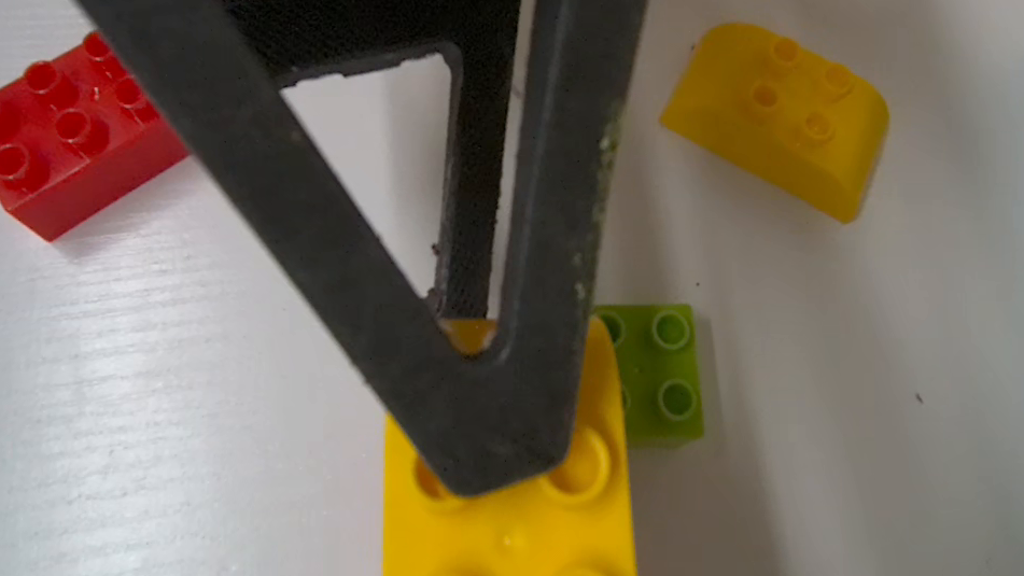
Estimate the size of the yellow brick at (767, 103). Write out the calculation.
True size ≈ 5.8 cm
Opposite edges: (690, 62), (876, 162)
Size in the image = √((876 - 690)² + (162 - 62)²) = 211 px
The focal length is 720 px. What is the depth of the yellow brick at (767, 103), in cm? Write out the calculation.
Depth = focal length × true size / size in the image = 720 × 5.8 / 211 = 19.8 cm
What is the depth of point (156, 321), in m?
0.19
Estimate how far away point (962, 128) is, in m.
0.23
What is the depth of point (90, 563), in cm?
17.2
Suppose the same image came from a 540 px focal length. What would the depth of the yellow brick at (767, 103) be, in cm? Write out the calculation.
Depth = focal length × true size / size in the image = 540 × 5.8 / 211 = 14.8 cm
